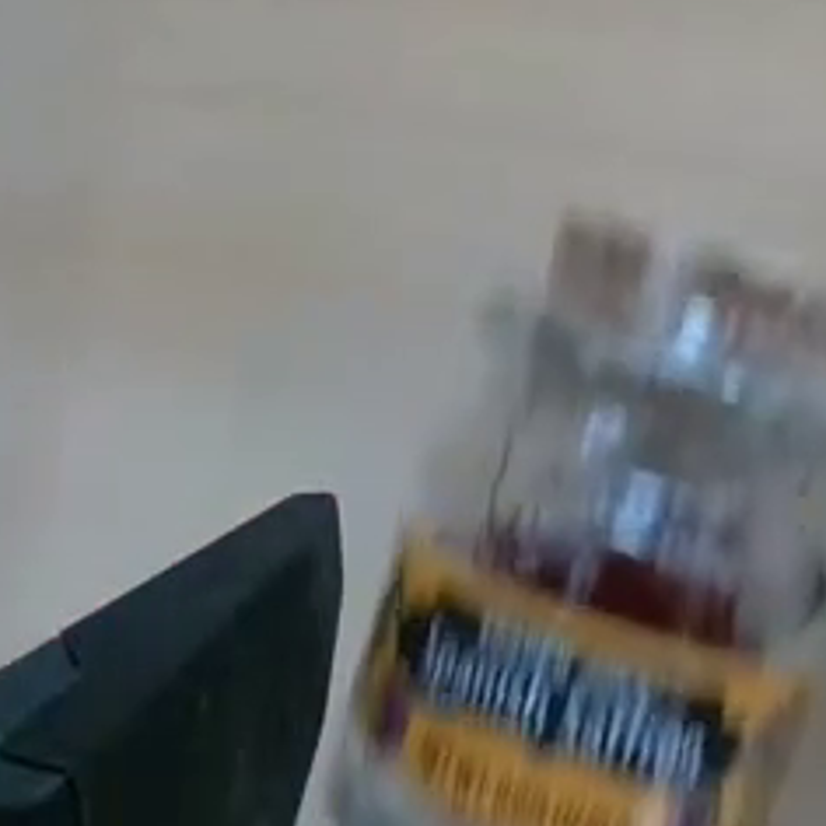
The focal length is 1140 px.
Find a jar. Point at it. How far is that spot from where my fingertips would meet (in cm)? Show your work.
Where the fingertips would meet: pixel (645, 540), depth ≈ 10.9 cm
Jar: pixel (579, 694), depth ≈ 9.1 cm
Forward = object depth - fingertip depth = 9.1 - 10.9 = -1.8 cm
Right of the fingertips ≈ -0.7 cm
Down from the fingertips ≈ 0.9 cm
Total distance = sqrt(forward^2 + right^2 + down^2) = sqrt((-1.8)^2 + (-0.7)^2 + 0.9^2) = 2.1 cm
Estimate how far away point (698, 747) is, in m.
0.092
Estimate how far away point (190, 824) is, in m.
0.072
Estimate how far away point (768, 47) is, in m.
0.129
